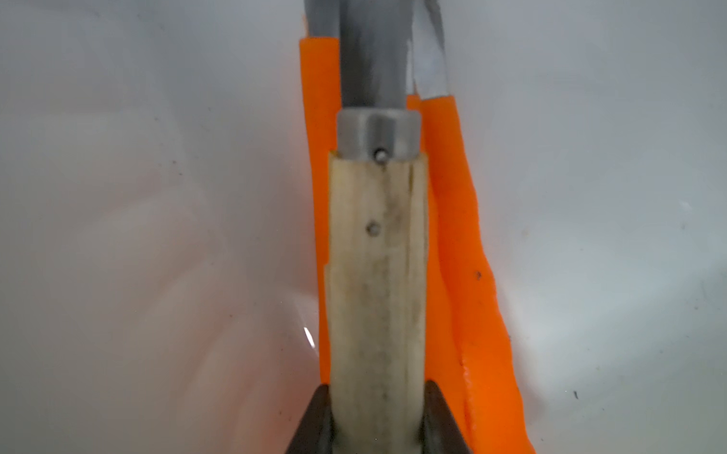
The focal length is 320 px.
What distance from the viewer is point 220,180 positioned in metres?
0.099

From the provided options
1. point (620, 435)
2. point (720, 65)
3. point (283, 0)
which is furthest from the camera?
point (620, 435)

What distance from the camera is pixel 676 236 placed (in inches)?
5.04

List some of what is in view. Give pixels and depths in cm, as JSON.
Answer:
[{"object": "small sickle", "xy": [375, 278], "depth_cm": 6.3}]

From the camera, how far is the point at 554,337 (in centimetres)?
13.7

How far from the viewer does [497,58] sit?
99mm

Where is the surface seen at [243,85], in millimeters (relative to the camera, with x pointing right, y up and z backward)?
(-34, 37, -91)

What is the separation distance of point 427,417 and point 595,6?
0.410 feet

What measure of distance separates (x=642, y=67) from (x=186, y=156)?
5.95 inches

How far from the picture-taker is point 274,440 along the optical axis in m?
0.135

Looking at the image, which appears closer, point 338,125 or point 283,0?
point 338,125

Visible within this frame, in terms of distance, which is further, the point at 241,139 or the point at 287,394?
the point at 287,394

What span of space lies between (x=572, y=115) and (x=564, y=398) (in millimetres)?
117

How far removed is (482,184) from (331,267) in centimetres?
6.9

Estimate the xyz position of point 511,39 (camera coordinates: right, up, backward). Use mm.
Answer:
(47, 55, -98)

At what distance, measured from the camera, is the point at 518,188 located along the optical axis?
4.48 inches

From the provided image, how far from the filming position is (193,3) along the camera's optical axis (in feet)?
0.276

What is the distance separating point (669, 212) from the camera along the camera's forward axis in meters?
0.124
